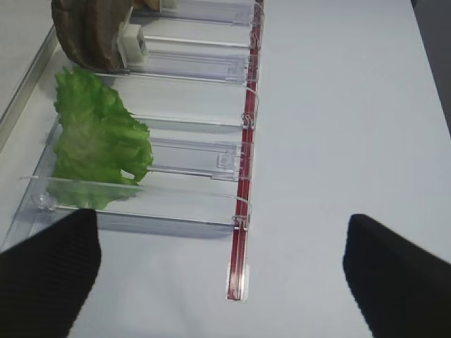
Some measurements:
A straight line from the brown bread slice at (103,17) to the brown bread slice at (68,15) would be 2.9 cm long.
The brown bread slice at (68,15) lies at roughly 29.7 cm from the camera.
